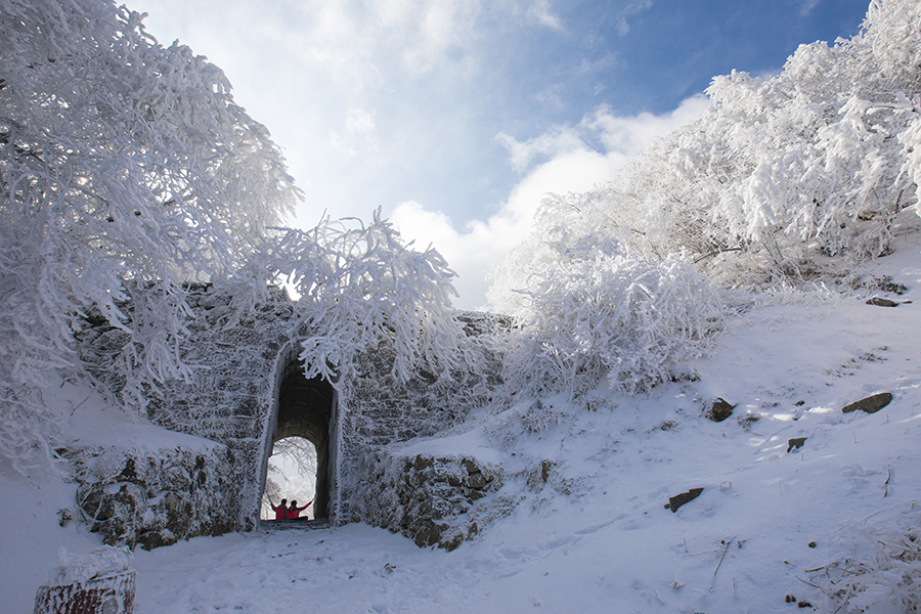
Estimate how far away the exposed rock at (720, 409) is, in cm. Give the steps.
Edges: (707, 402), (728, 416)
Physical size ≈ 27.7 cm
Size in the image = √((728 - 707)² + (416 - 402)²) = 25 px
Focal length ≈ 420 px
Distance = focal length · physical size / size in the image = 420 · 27.7 / 25 = 465.4 cm
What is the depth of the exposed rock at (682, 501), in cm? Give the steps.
Edges: (669, 509), (702, 487)
Physical size ≈ 30.6 cm
Size in the image = √((702 - 669)² + (509 - 487)²) = 40 px
Distance = focal length · physical size / size in the image = 420 · 30.6 / 40 = 321.3 cm
